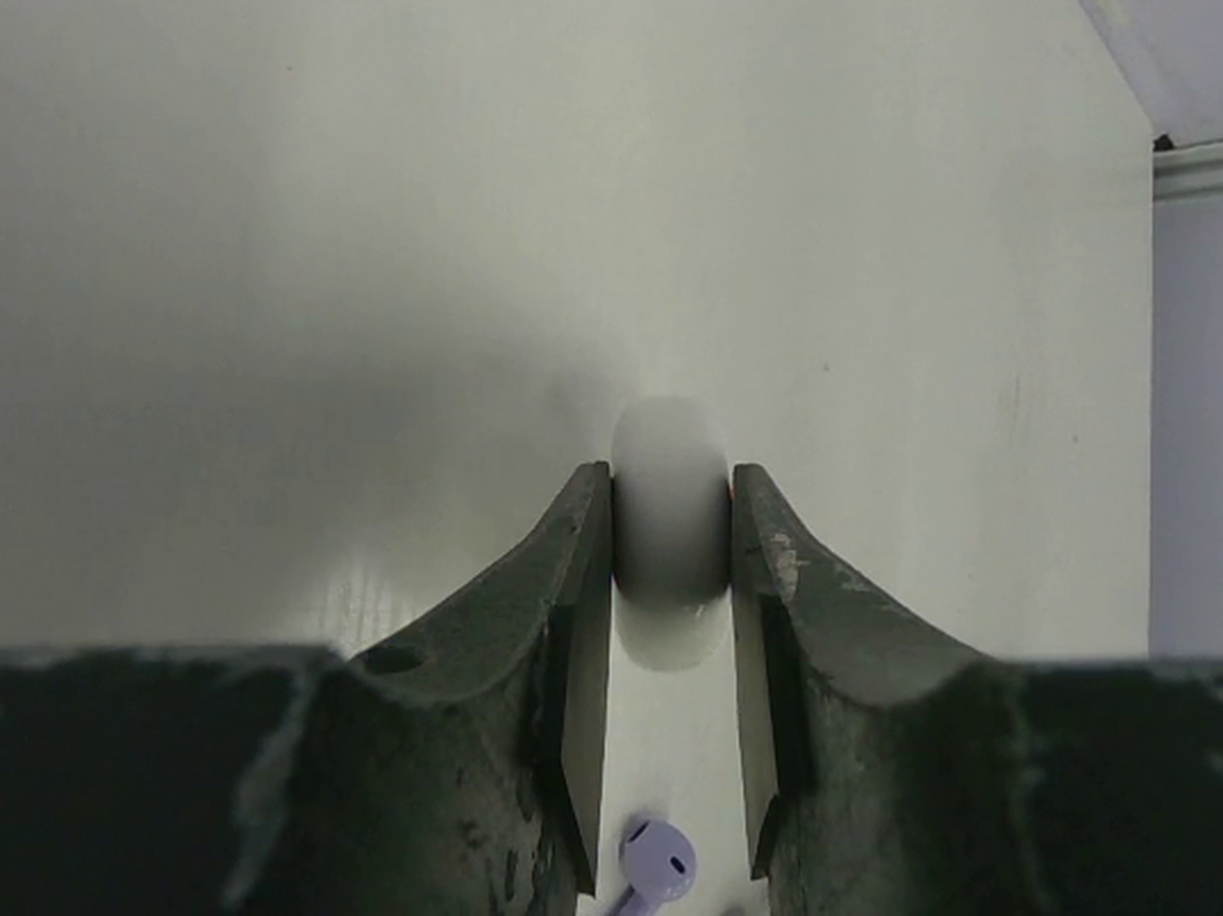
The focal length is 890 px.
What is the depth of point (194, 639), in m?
0.123
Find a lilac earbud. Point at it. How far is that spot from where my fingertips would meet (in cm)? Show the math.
Where the fingertips would meet: pixel (672, 483), depth ≈ 14.9 cm
Lilac earbud: pixel (660, 864), depth ≈ 18.7 cm
Forward = object depth - fingertip depth = 18.7 - 14.9 = 3.8 cm
Right of the fingertips ≈ -0.3 cm
Down from the fingertips ≈ 8.6 cm
Total distance = sqrt(forward^2 + right^2 + down^2) = sqrt(3.8^2 + (-0.3)^2 + 8.6^2) = 9.4 cm
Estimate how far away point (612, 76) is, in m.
0.194
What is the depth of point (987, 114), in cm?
37.3
